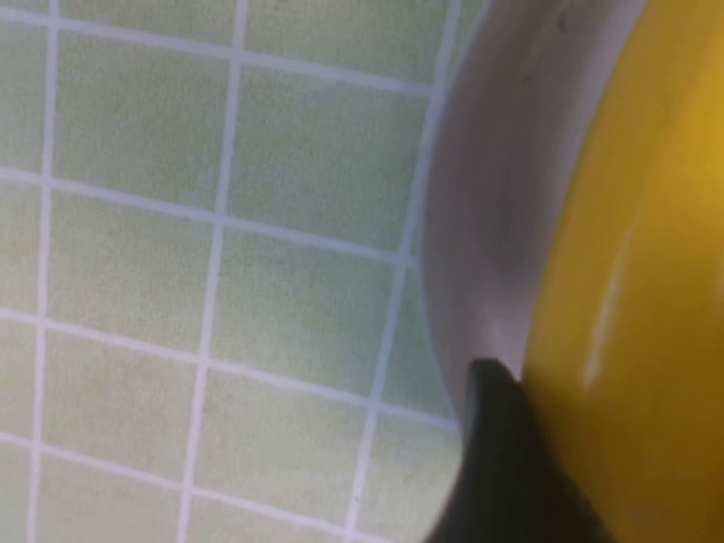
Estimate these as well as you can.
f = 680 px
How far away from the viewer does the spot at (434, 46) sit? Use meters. 0.160
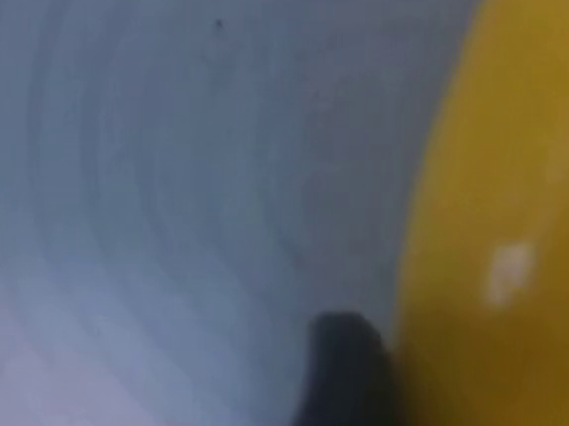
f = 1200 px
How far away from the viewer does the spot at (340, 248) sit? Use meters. 0.149
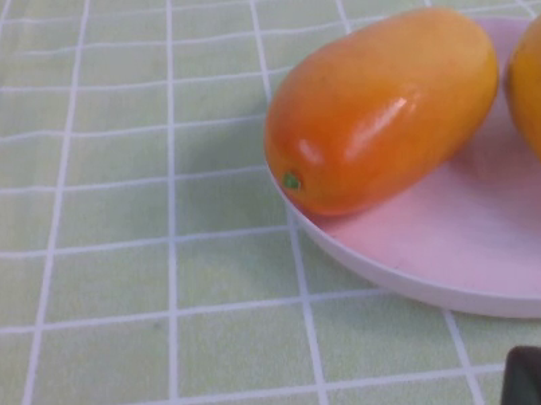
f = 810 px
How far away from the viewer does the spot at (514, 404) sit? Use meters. 0.105
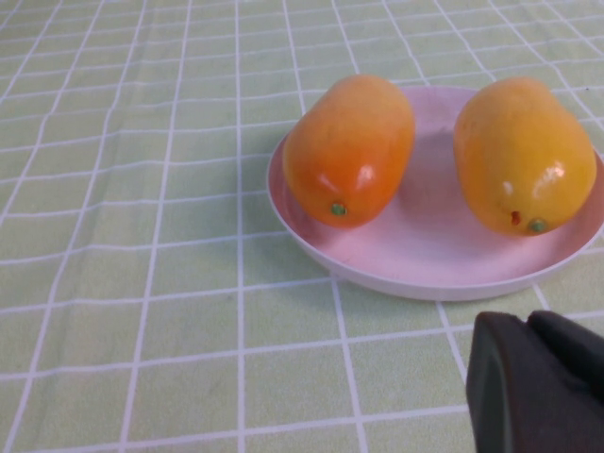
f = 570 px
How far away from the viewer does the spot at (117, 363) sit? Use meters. 0.266
